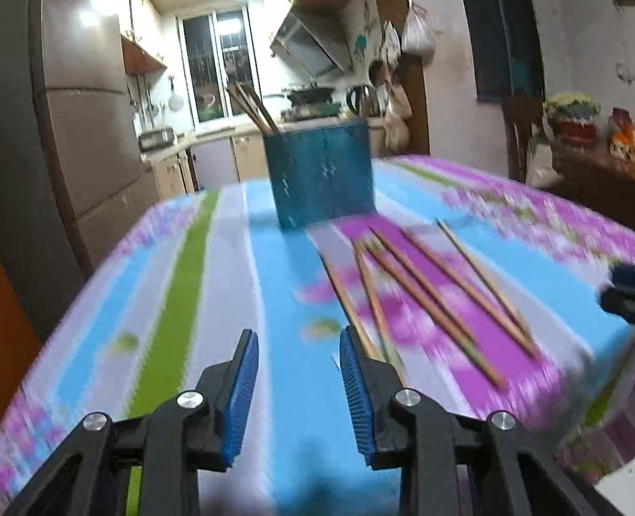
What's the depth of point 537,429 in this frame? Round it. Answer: about 0.14 m
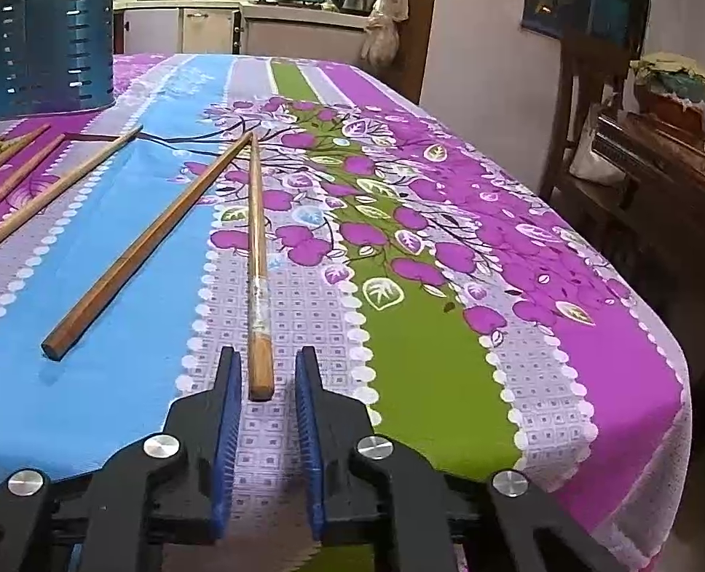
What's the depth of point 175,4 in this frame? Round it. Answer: about 2.36 m
